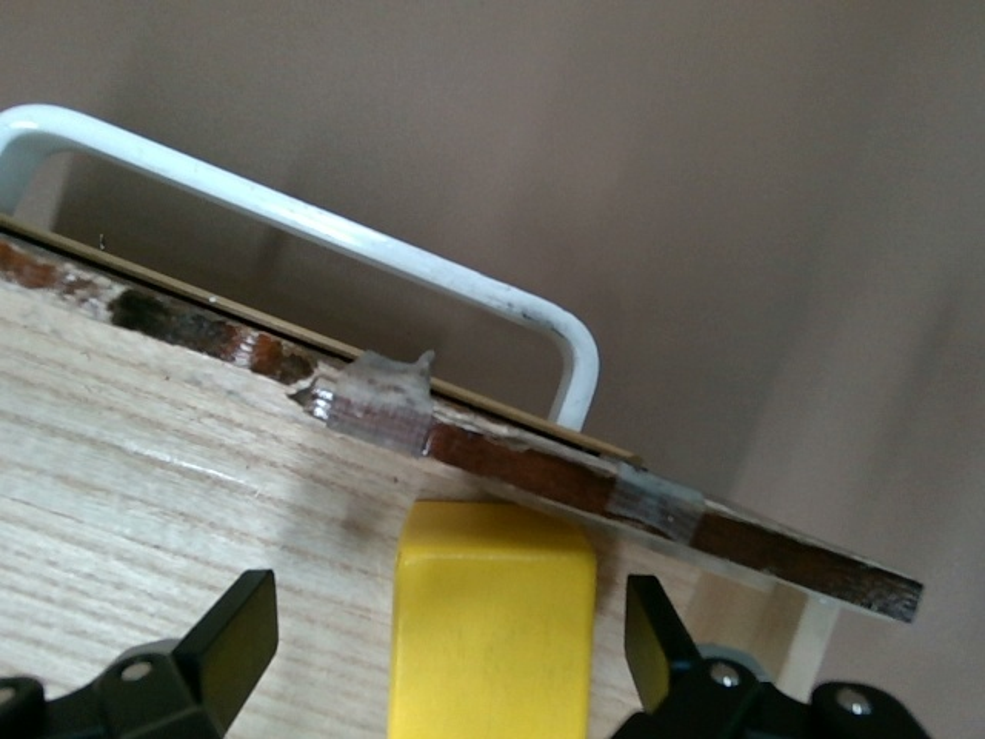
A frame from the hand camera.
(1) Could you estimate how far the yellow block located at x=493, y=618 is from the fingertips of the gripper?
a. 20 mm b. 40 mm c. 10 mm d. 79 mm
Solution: a. 20 mm
